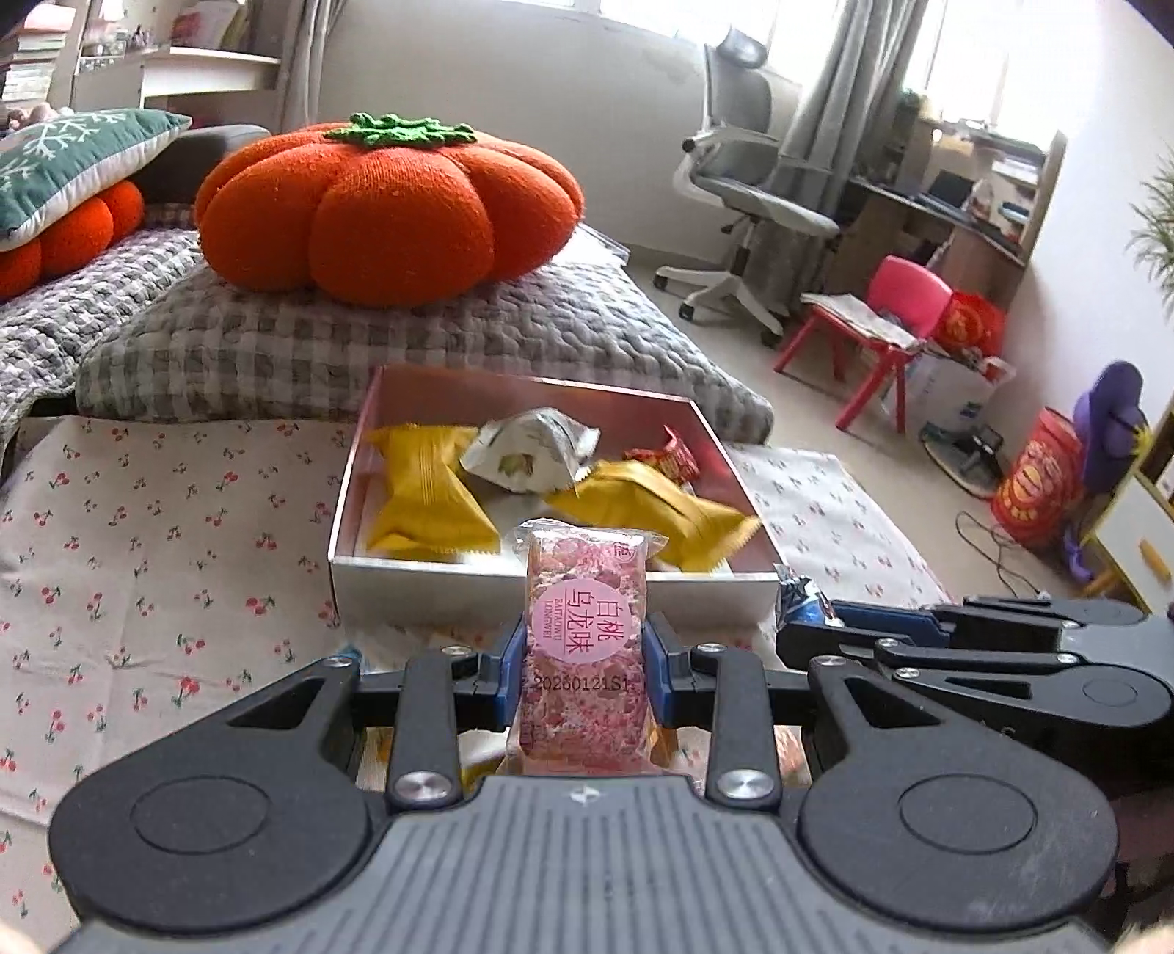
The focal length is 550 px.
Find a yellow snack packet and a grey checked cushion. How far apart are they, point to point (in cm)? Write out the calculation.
Yellow snack packet: pixel (621, 494), depth ≈ 33.1 cm
Grey checked cushion: pixel (213, 349), depth ≈ 33.8 cm
Offset in the image plane ≈ 32.6 cm
Depth offset = 33.8 - 33.1 = 0.7 cm
Distance = √(offset in the image plane² + depth offset²) = √(32.6² + 0.7²) = 32.6 cm
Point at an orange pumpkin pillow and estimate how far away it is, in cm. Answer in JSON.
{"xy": [389, 210], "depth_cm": 32.9}
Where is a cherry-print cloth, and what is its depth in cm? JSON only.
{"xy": [165, 577], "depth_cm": 24.8}
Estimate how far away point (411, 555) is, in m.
0.277
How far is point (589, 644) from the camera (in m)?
0.137
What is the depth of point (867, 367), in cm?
179.4
